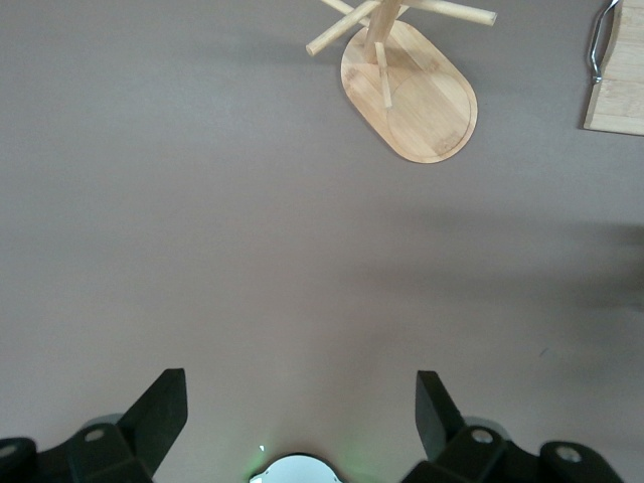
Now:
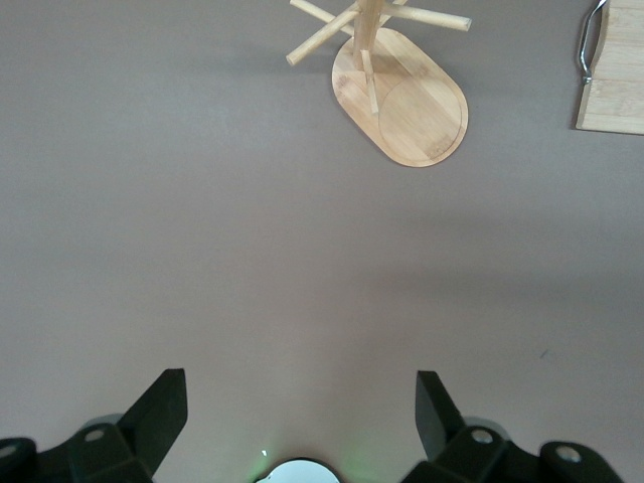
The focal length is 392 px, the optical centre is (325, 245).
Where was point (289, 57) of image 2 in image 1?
[309, 47]
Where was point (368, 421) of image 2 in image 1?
[368, 416]
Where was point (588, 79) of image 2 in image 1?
[598, 79]
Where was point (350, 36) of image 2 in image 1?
[362, 28]
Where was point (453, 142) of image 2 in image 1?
[461, 139]
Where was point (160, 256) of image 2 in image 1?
[160, 248]
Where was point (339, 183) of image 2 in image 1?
[345, 178]
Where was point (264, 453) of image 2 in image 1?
[261, 448]
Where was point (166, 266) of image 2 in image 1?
[166, 258]
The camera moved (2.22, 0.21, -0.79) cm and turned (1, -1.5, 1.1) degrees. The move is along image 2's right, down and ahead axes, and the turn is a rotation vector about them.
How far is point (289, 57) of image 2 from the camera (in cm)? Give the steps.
In image 1: (309, 47)
Lens distortion: small
With the camera's turn undone = (309, 47) rotated by (-1, 1.5, -1.1) degrees = (316, 56)
Shift in x = 316 − 289 = 27 px
Pixels from centre = 316 − 325 = -9 px
Depth = (focal length × move right − pixels from centre × move ahead) / shift = (392 × 2.22 − (-9) × (-0.79)) / 27 = (870.24 − 7.11) / 27 = 863.13 / 27 = 32.0 cm
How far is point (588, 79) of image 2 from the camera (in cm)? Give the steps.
In image 1: (598, 79)
Lens distortion: small
With the camera's turn undone = (598, 79) rotated by (-1, 1.5, -1.1) degrees = (608, 79)
Shift in x = 608 − 588 = 20 px
Pixels from centre = 608 − 325 = 283 px
Depth = (focal length × move right − pixels from centre × move ahead) / shift = (392 × 2.22 − 283 × (-0.79)) / 20 = (870.24 − (-223.57)) / 20 = 1093.81 / 20 = 54.7 cm
